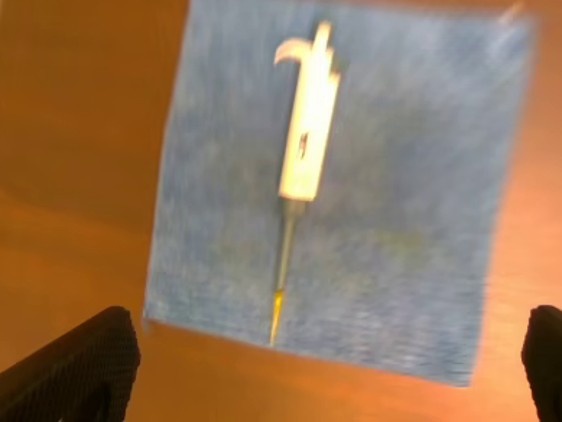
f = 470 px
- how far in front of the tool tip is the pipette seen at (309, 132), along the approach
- 27.5 cm more.
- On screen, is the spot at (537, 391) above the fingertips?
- No.
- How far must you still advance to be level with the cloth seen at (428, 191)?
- Roughly 26.4 cm.
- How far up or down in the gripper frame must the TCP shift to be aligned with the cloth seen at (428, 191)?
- The gripper's vertical error to the cloth seen at (428, 191), expressed in its own frame, is 11.6 cm down.
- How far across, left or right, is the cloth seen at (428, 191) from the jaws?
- Maybe 7.3 cm to the right.
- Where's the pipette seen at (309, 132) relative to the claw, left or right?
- From what I can see, left.
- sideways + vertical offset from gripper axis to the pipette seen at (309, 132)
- You'd move 2.4 cm to the left and 7.1 cm down.
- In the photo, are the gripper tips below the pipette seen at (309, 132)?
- Yes.
